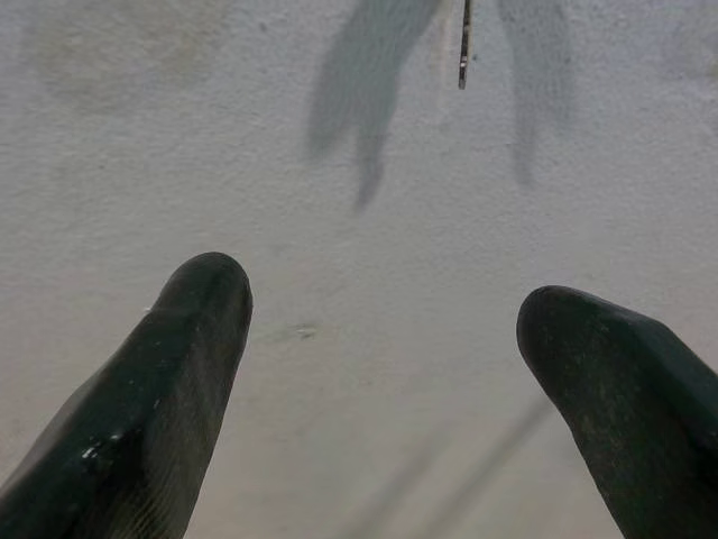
how far behind the spot at x=224, y=183, depth-wise, is the spot at x=664, y=265?
Answer:
8 centimetres
For the log: distance between the spot at x=18, y=358 and the spot at x=379, y=376?
Answer:
20 centimetres
What is the distance between the camera and the spot at x=379, y=376?
Answer:
29 centimetres
What's the z-distance of the spot at x=18, y=358 from the camera?
Answer:
23 centimetres
